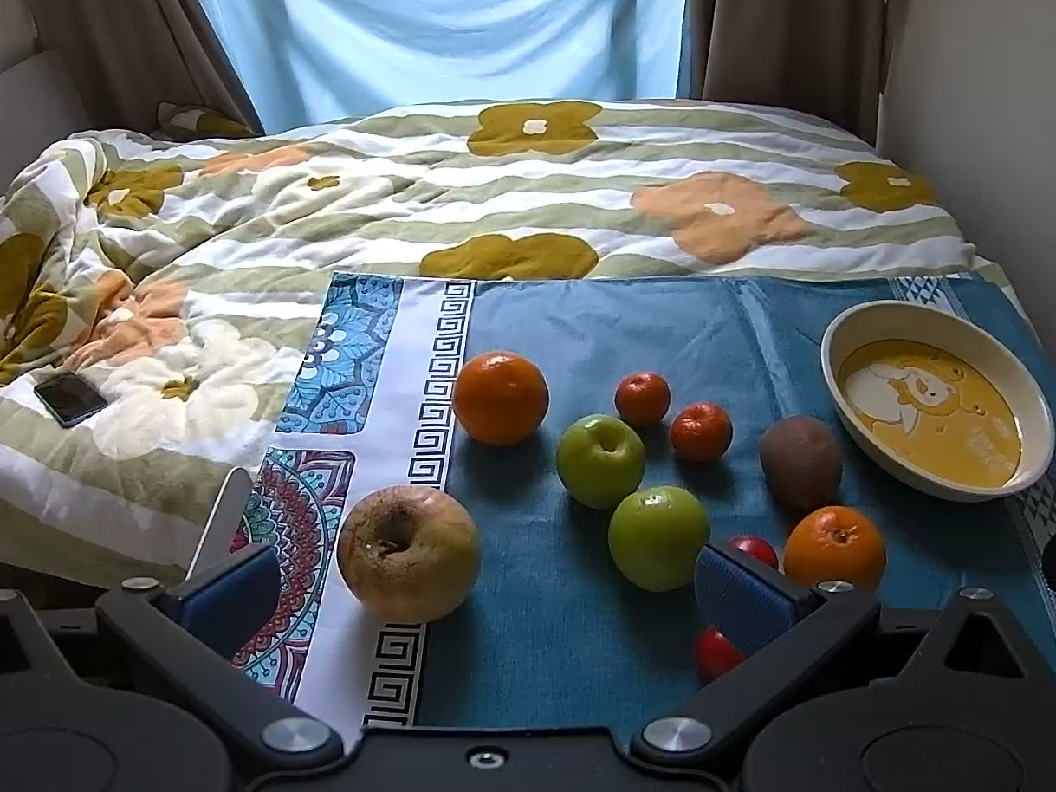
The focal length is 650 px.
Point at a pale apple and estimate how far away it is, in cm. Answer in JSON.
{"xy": [408, 552], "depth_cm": 31.1}
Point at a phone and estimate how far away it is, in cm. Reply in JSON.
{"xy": [70, 398], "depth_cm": 80.1}
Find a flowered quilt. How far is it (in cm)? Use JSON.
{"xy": [499, 192], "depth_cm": 109.0}
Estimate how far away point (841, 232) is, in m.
0.941
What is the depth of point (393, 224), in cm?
106.0
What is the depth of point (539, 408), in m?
0.410
